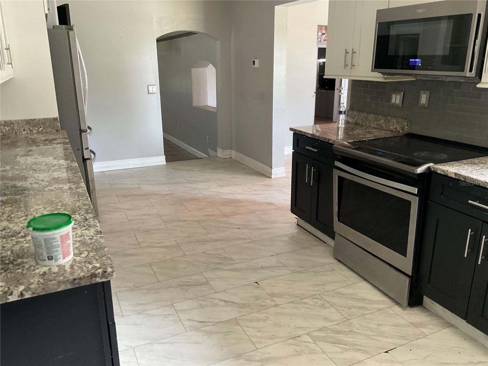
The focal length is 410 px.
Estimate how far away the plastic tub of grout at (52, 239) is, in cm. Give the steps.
Edge pixels: (49, 213), (49, 266)
True size ≈ 16.9 cm
Size in the image = 266 − 213 = 53 px
Distance from the camera = focal length × true size ÷ size in the image = 410 × 16.9 ÷ 53 = 130.7 cm
